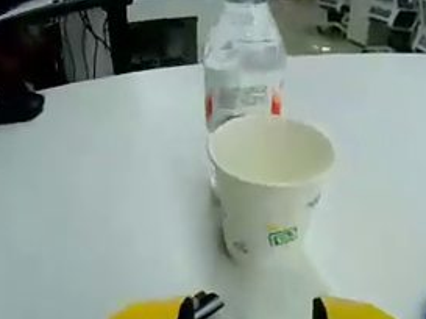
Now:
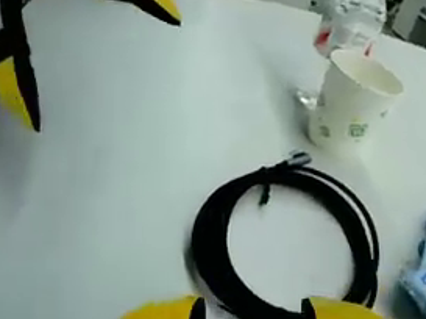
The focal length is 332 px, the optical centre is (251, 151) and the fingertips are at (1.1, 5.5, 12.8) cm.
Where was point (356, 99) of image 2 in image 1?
[263, 202]
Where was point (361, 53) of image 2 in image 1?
[265, 115]
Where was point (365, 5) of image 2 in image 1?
[244, 42]
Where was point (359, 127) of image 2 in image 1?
[284, 232]
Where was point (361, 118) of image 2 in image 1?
[279, 223]
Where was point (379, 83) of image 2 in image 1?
[297, 163]
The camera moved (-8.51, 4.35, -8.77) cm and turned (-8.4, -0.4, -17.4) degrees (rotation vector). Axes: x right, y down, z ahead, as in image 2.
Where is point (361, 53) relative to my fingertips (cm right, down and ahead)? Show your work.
Same point in image 1: (265, 115)
Lens distortion: too large to triangulate
Estimated depth ≈ 29.9 cm
Right of the camera ≈ 10.6 cm
Down from the camera ≈ -9.5 cm
From the fingertips = (right, down, depth) - fingertips = (10.6, -9.5, 29.9) - (1.1, 5.5, 12.8) = (9.5, -15.0, 17.1) cm
Between the fingers? no
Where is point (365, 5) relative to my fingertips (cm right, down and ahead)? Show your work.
Same point in image 1: (244, 42)
Lens distortion: too large to triangulate
Estimated depth ≈ 28.3 cm
Right of the camera ≈ 11.0 cm
Down from the camera ≈ -14.0 cm
From the fingertips = (right, down, depth) - fingertips = (11.0, -14.0, 28.3) - (1.1, 5.5, 12.8) = (9.9, -19.5, 15.5) cm
Between the fingers? no
